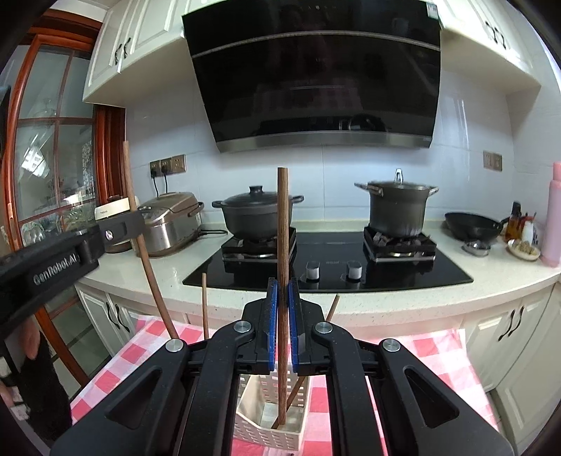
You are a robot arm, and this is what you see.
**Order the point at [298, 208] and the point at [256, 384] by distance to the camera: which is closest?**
The point at [256, 384].

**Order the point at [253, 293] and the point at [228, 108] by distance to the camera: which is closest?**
The point at [253, 293].

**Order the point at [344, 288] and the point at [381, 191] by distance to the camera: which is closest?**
The point at [344, 288].

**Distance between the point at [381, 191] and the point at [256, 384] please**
Roughly 0.556 meters.

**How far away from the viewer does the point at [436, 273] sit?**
Roughly 0.477 meters.

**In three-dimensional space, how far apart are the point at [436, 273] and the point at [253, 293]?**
Roughly 0.493 meters.

